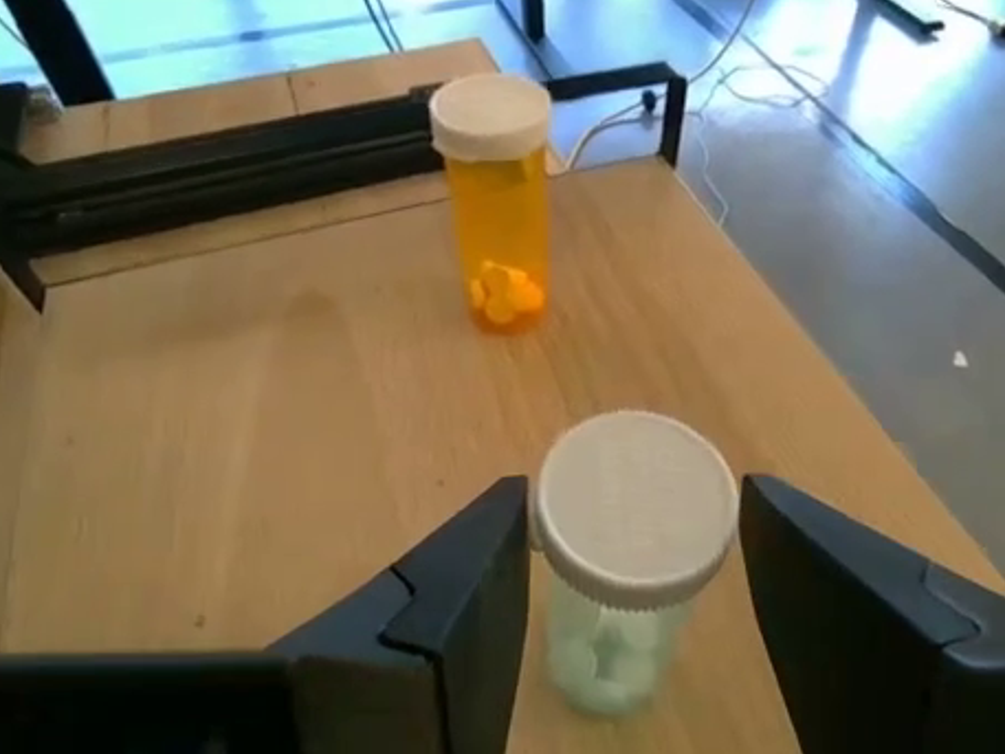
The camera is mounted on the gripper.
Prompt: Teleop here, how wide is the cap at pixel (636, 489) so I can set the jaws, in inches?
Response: Probably around 1.0 in.

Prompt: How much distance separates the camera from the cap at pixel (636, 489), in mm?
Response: Somewhere near 92 mm.

